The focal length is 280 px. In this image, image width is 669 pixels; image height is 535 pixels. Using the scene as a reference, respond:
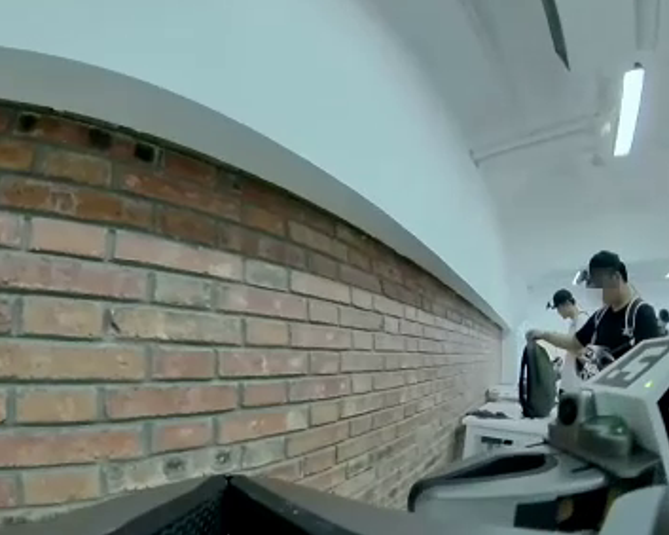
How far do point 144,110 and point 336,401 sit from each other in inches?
28.40

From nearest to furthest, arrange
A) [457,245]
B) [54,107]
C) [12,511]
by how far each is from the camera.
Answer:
[12,511] → [54,107] → [457,245]

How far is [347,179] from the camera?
24.38 inches

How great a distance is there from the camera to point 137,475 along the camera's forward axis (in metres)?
0.274

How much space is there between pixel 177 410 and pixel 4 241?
361 millimetres

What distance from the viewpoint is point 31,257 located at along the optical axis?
23.9 centimetres

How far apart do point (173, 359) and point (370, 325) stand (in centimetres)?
62.4

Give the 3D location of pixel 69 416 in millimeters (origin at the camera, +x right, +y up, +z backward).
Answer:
(-332, -183, -225)

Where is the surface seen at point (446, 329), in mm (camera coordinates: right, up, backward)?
(599, -301, -1561)

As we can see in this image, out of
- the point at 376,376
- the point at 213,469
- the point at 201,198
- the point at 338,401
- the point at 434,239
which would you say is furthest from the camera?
the point at 434,239

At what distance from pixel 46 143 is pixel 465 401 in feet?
7.473

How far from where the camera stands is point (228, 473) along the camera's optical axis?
1.313ft

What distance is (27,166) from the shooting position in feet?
0.834

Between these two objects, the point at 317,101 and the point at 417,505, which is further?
the point at 317,101

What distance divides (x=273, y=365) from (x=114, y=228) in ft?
1.275

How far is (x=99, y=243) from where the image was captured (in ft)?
1.056

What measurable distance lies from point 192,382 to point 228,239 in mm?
271

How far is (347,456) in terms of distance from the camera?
70.1cm

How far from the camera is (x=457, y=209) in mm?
1519

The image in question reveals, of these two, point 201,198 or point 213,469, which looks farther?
point 201,198

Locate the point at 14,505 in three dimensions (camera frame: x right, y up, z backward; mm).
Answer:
(-378, -288, -120)

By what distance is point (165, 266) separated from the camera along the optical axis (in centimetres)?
40.2

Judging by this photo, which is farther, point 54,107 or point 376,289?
point 376,289
